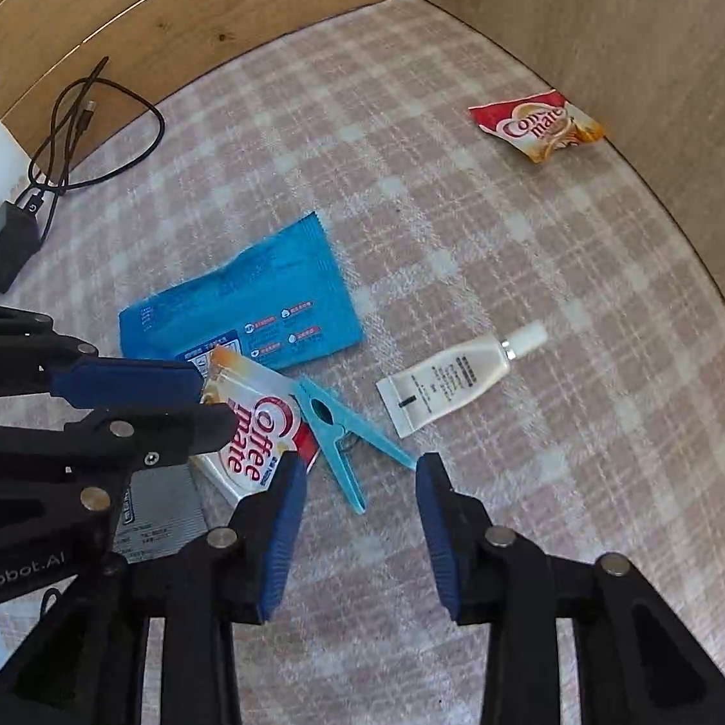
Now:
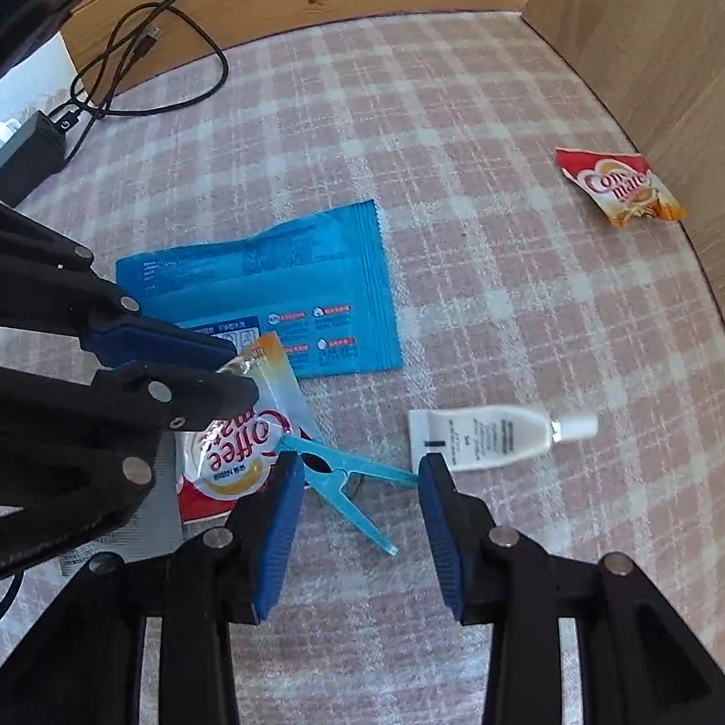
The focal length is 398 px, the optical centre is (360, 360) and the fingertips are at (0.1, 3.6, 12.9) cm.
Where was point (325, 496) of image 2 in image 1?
[328, 458]
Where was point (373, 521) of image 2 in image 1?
[370, 486]
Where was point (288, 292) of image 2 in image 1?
[258, 303]
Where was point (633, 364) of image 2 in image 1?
[588, 285]
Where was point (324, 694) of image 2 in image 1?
[368, 663]
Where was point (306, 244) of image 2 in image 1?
[267, 261]
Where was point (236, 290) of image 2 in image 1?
[215, 312]
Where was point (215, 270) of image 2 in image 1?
[196, 300]
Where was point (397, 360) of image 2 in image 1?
[360, 335]
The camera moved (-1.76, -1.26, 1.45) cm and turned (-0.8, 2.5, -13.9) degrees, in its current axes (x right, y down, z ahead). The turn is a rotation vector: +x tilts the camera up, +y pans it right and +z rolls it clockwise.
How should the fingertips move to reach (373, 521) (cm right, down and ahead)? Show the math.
Same point in image 1: (370, 486)
Lens distortion: small
With the camera's turn undone = (370, 486) rotated by (0.8, -2.5, 13.9) degrees = (323, 477)
Parallax in x = 323 - 373 = -50 px
Pixels from centre = 323 - 360 = -37 px
Depth = (focal length × move right - pixels from centre × move ahead) / parallax = (398 × (-1.76) - (-37) × 1.45) / (-50) = (-700.48 - (-53.65)) / (-50) = -646.83 / (-50) = 12.9 cm
Right of the camera ≈ 0.5 cm
Down from the camera ≈ 5.5 cm
From the fingertips = (right, down, depth) - fingertips = (0.5, 5.5, 12.9) - (0.1, 3.6, 12.9) = (0.4, 1.9, 0.0) cm
Is that point where the fingertips would close? no
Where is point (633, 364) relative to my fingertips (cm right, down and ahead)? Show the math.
Same point in image 1: (588, 285)
Lens distortion: too large to triangulate
Estimated depth ≈ 13.9 cm
Right of the camera ≈ 11.5 cm
Down from the camera ≈ 0.2 cm
From the fingertips = (right, down, depth) - fingertips = (11.5, 0.2, 13.9) - (0.1, 3.6, 12.9) = (11.4, -3.4, 1.0) cm
Is that point where the fingertips would close? no
